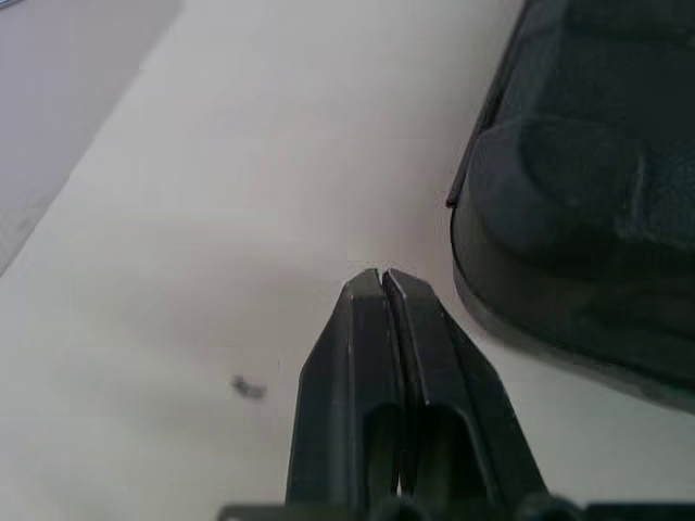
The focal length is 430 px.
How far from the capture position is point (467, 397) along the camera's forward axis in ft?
0.201

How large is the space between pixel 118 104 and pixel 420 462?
0.225 metres

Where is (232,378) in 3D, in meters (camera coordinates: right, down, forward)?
(-0.035, 0.036, 0.134)

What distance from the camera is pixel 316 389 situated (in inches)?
2.50

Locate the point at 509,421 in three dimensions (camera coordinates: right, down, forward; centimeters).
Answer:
(2.3, 2.3, 6.0)

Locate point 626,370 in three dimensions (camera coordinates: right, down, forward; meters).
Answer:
(0.070, 0.027, 0.106)

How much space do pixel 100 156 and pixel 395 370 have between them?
7.70 inches

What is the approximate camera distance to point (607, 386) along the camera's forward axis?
0.114 metres

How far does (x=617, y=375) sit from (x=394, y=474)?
0.251 ft

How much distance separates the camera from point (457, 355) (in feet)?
0.221

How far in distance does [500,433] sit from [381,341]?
2.1 cm

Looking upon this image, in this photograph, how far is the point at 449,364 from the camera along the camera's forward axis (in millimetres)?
65

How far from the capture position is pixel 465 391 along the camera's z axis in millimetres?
62

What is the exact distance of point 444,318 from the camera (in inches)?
2.86

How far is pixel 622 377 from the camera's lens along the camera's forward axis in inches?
4.29

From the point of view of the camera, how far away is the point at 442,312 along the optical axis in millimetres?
74

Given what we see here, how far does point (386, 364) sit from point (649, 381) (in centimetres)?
8.2

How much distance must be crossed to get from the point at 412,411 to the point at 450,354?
0.011 meters
